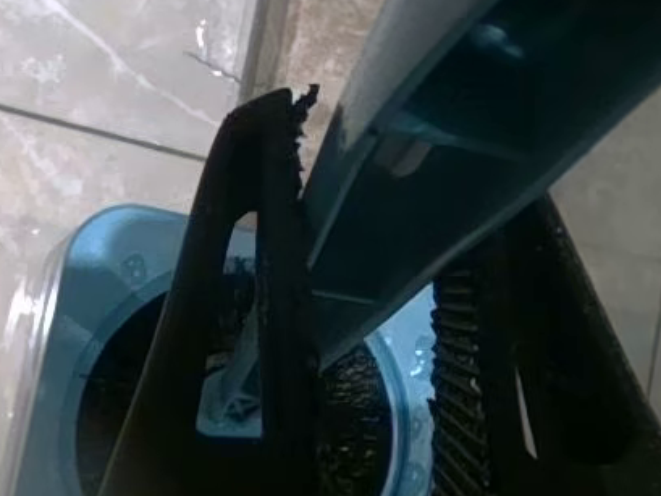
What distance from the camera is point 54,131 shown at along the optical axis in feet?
1.328

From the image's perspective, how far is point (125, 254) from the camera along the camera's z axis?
0.234m

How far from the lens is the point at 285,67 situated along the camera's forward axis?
384mm

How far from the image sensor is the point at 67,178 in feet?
1.331

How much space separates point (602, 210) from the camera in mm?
457
